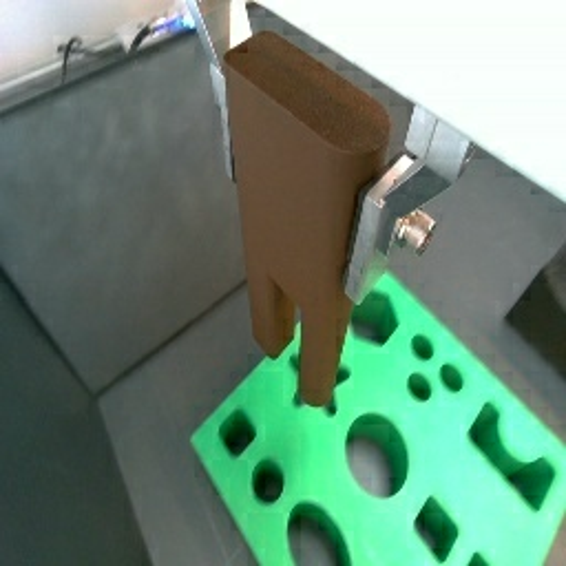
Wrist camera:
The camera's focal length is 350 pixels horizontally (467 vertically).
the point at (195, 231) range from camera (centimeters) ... 39
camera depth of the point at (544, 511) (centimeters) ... 26
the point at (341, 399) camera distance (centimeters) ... 31
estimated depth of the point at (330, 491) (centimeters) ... 27
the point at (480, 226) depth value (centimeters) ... 46
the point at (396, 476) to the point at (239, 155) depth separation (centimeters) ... 16
